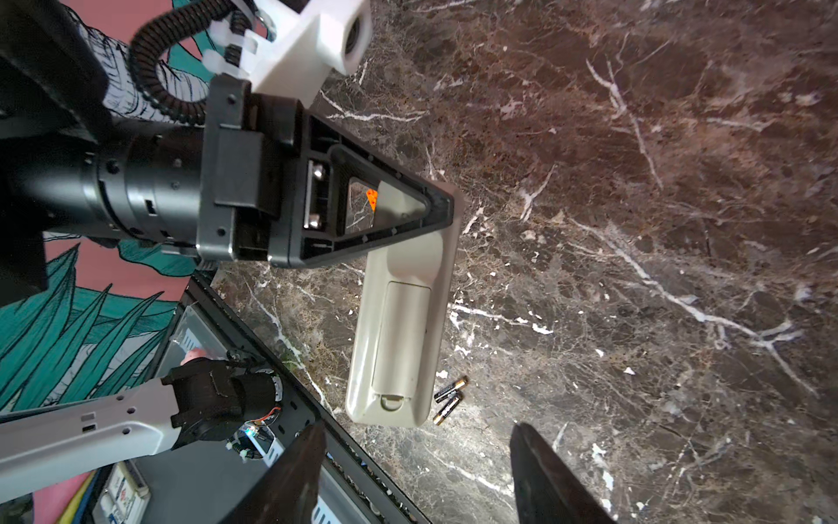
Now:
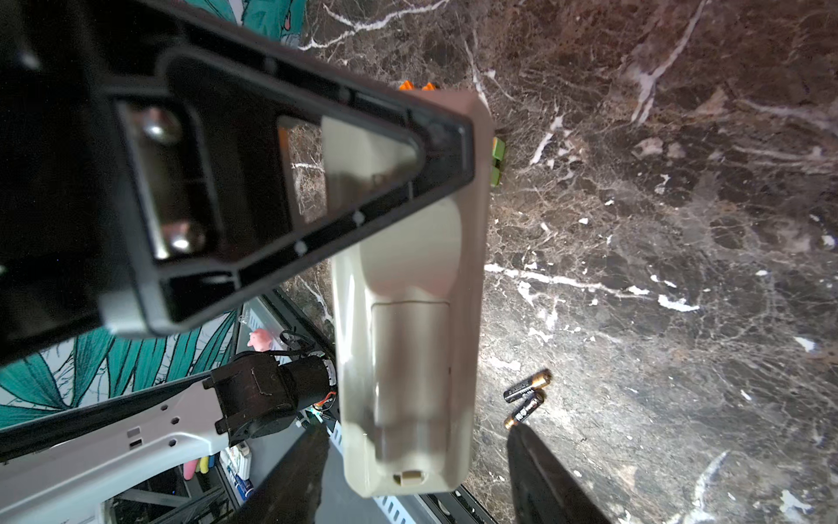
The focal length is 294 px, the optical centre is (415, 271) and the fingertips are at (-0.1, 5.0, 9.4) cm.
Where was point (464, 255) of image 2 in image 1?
[442, 263]
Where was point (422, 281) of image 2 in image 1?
[418, 274]
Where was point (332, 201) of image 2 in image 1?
[378, 221]
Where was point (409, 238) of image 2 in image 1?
[414, 251]
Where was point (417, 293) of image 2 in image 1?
[414, 280]
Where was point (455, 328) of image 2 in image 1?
[432, 305]
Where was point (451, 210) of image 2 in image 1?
[438, 238]
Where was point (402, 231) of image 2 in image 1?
[411, 247]
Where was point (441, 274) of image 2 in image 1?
[429, 271]
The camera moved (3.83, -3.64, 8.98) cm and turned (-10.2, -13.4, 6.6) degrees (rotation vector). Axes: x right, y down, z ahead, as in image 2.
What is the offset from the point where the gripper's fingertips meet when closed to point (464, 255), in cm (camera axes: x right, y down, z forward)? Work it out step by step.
Match in image 1: (442, 263)
Lens distortion: small
With the camera's turn undone = (442, 263) rotated by (10.2, 13.4, -6.6) degrees = (511, 200)
Shift in y = 200 − 255 = -55 px
Pixels from centre = 200 − 271 = -71 px
Depth = (focal length × move down − pixels from centre × move ahead) / shift = (294 × (-3.64) − (-71) × 8.98) / (-55) = (-1070.16 − (-637.58)) / (-55) = -432.58 / (-55) = 7.9 cm
Right of the camera = (x − centre x) × depth / focal length = (464 − 415) × 7.9 / 294 = 1.3 cm
Down from the camera = (y − centre y) × depth / focal length = (255 − 271) × 7.9 / 294 = -0.4 cm
From the fingertips = (right, down, depth) − fingertips = (1.3, -0.4, 7.9) − (-0.1, 5.0, 9.4) = (1.4, -5.4, -1.5) cm
Between the fingers? no
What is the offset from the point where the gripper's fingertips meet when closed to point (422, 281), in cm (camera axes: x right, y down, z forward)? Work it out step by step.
Match in image 1: (418, 274)
Lens distortion: small
With the camera's turn undone = (418, 274) rotated by (10.2, 13.4, -6.6) degrees = (486, 216)
Shift in y = 216 − 281 = -65 px
Pixels from centre = 216 − 271 = -55 px
Depth = (focal length × move down − pixels from centre × move ahead) / shift = (294 × (-3.64) − (-55) × 8.98) / (-65) = (-1070.16 − (-493.9)) / (-65) = -576.26 / (-65) = 8.9 cm
Right of the camera = (x − centre x) × depth / focal length = (422 − 415) × 8.9 / 294 = 0.2 cm
Down from the camera = (y − centre y) × depth / focal length = (281 − 271) × 8.9 / 294 = 0.3 cm
From the fingertips = (right, down, depth) − fingertips = (0.2, 0.3, 8.9) − (-0.1, 5.0, 9.4) = (0.3, -4.7, -0.5) cm
Between the fingers? no
